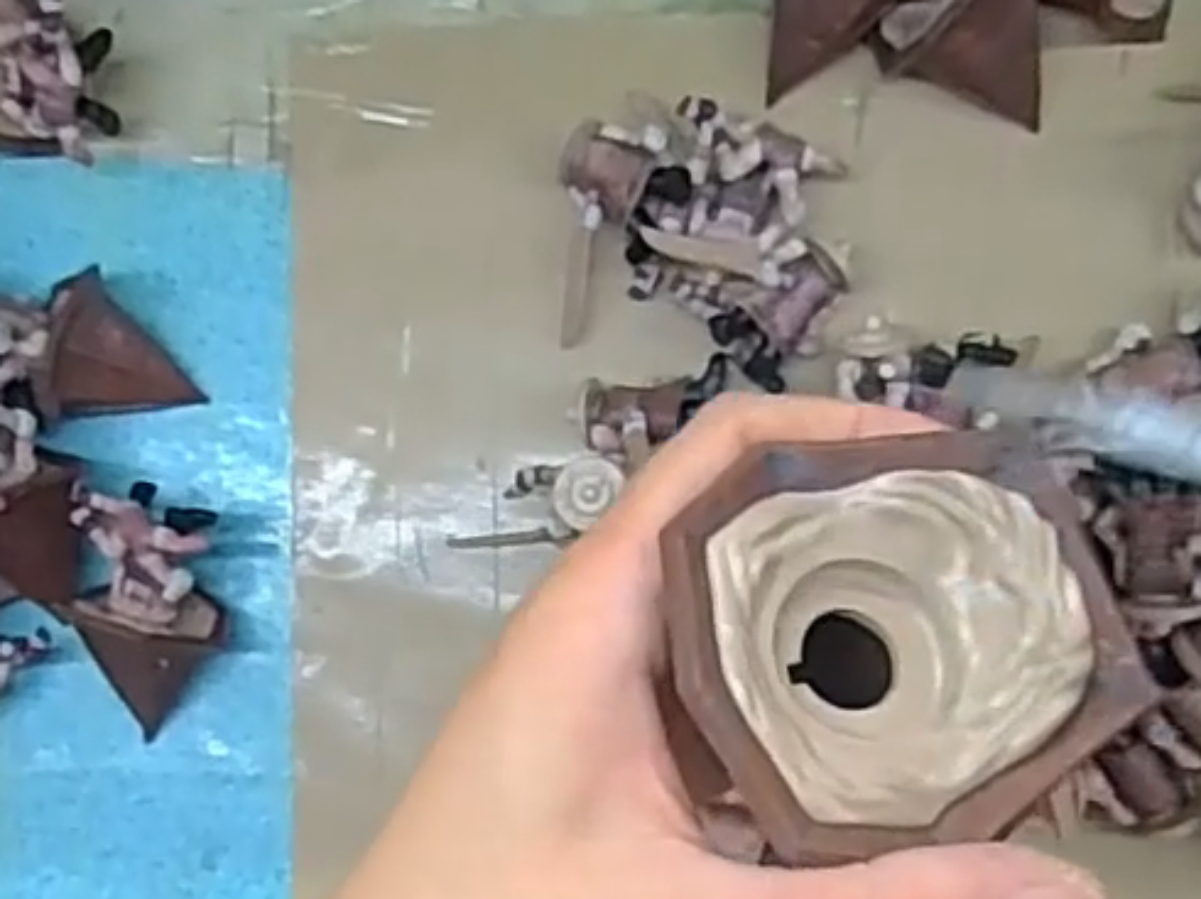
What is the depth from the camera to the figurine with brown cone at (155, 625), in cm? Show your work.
Edge pixels: (133, 483), (157, 735)
Real size across the view: about 10.3 cm
Size in pixels = sqrt((157 - 133)^2 + (735 - 483)^2) = 253 px
Focal length: about 1390 px
Depth = focal length * real size / size in pixels = 1390 * 10.3 / 253 = 56.6 cm
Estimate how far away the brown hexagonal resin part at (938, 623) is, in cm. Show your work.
Edge pixels: (666, 680), (1152, 680)
Real size across the view: about 7.0 cm
Size in pixels = 1152 - 666 = 486 px
Depth = focal length * real size / size in pixels = 1390 * 7.0 / 486 = 20.0 cm
